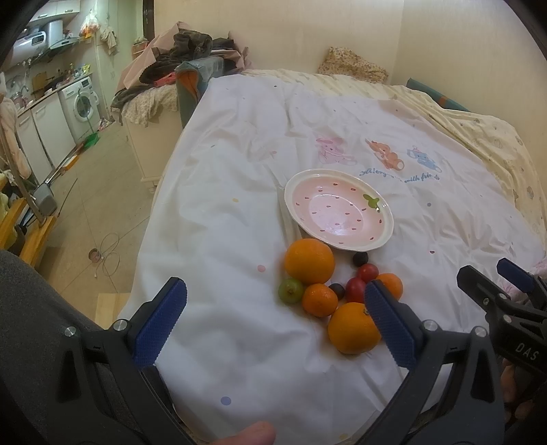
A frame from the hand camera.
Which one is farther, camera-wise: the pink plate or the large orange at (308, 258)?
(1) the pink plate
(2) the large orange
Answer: 1
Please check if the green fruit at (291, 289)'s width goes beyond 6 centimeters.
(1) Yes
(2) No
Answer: 2
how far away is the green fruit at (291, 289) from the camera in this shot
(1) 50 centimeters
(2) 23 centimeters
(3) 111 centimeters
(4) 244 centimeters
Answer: 2
